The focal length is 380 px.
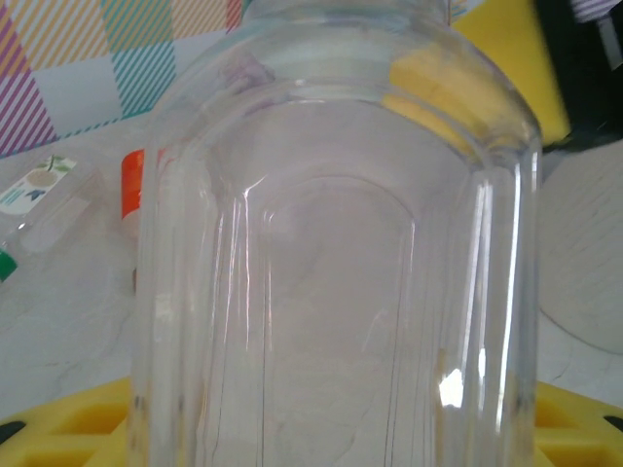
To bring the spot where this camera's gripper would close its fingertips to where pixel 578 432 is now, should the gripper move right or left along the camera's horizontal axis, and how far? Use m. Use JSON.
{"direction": "right", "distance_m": 0.040}

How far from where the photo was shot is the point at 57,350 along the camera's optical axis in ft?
1.041

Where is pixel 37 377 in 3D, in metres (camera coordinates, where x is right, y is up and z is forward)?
(-0.215, -0.114, 0.303)

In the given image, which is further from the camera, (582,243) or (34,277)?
(582,243)

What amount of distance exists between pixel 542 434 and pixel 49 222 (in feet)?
1.478

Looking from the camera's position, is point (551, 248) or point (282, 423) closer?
point (282, 423)

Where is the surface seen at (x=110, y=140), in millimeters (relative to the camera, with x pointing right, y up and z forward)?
(-246, 118, 477)

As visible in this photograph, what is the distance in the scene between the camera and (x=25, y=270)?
0.353 metres

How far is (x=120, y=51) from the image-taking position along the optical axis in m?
0.464

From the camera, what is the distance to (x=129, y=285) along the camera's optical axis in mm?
366

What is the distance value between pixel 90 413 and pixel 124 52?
0.516 meters

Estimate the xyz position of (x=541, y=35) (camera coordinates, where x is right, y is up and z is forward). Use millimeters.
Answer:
(79, 67, 127)

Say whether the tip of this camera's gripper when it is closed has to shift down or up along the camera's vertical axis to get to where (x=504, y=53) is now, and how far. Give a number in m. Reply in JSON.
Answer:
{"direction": "up", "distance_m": 0.099}

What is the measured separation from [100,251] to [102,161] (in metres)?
0.133

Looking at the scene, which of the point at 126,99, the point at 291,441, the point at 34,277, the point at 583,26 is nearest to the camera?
the point at 583,26

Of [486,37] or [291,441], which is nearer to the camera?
[486,37]

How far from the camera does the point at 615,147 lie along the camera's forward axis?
34.6cm

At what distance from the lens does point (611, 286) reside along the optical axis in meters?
0.374

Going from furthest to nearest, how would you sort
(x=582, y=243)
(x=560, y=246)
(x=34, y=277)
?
(x=560, y=246) → (x=582, y=243) → (x=34, y=277)

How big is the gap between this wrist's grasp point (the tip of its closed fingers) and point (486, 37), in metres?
0.130

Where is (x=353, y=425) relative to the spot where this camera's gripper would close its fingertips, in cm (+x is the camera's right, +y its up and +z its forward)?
(4.0, -13.0, 23.5)

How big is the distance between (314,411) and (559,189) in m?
0.347

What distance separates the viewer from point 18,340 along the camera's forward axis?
12.44 inches

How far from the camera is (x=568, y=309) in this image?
418 mm

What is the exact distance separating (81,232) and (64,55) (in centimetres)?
20.4

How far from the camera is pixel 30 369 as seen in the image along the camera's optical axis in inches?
12.01

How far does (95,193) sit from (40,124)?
123 millimetres
